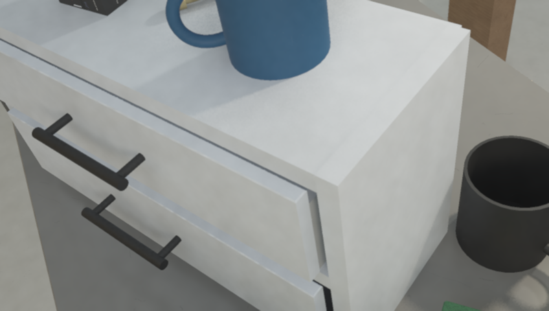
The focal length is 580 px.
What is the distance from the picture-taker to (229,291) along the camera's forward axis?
589 millimetres

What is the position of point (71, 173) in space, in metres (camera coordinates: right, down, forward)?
(-0.231, 0.020, 0.659)

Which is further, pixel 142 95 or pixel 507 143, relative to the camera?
pixel 507 143

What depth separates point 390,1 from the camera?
90.8 centimetres

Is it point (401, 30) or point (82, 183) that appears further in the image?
point (82, 183)

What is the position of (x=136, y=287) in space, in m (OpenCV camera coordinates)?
(-0.145, 0.139, 0.610)

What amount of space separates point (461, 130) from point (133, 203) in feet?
1.288

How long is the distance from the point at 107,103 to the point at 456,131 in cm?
29.0

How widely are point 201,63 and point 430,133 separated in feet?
0.599

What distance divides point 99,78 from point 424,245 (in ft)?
1.077

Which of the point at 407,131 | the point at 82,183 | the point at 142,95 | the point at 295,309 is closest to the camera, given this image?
the point at 407,131

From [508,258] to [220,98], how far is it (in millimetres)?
320

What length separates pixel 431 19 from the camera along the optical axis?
0.441 m

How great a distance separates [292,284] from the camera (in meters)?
0.455

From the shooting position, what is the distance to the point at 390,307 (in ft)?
1.749

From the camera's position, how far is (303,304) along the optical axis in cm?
46.7

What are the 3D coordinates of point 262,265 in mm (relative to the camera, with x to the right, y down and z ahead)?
(-10, 89, 471)

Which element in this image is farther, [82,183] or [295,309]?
[82,183]

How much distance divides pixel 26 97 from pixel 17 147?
1831mm

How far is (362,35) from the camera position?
1.441 feet

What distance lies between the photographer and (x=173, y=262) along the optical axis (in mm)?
625

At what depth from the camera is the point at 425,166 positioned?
0.459m

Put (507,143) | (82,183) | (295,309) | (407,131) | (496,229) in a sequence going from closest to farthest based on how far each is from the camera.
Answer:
(407,131) < (295,309) < (496,229) < (507,143) < (82,183)
